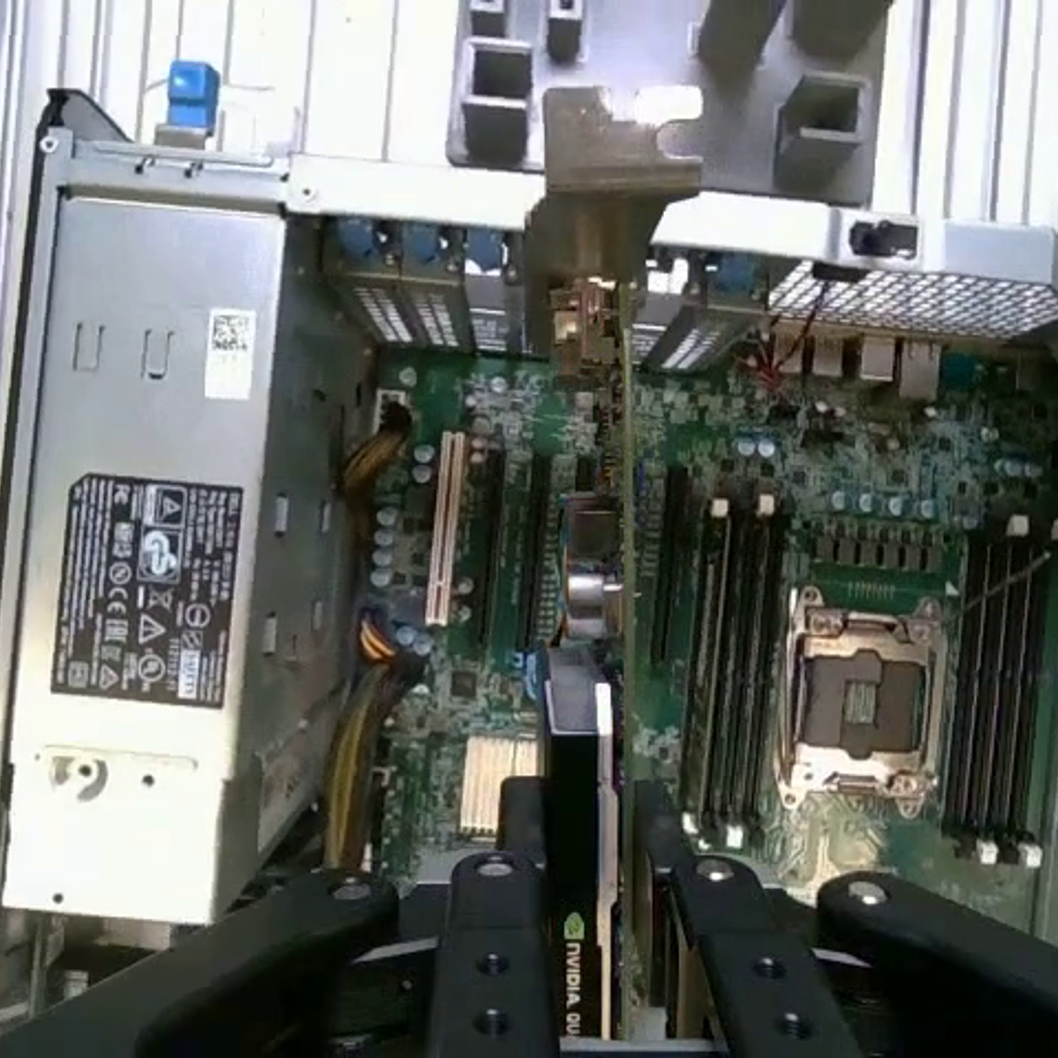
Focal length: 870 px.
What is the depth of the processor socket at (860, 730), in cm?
39.2
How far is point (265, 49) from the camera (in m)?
0.417
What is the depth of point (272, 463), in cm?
26.2
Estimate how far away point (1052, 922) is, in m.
0.387
